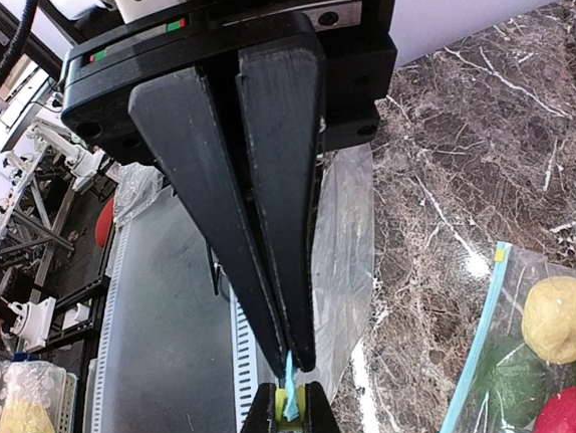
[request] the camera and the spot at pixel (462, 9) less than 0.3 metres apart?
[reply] no
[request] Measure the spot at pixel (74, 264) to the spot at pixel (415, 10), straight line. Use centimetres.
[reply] 325.9
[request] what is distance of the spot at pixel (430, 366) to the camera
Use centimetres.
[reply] 30.5
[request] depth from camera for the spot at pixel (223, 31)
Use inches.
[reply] 3.0
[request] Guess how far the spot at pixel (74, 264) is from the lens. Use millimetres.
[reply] 2767
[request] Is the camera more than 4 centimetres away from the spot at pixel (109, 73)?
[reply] yes
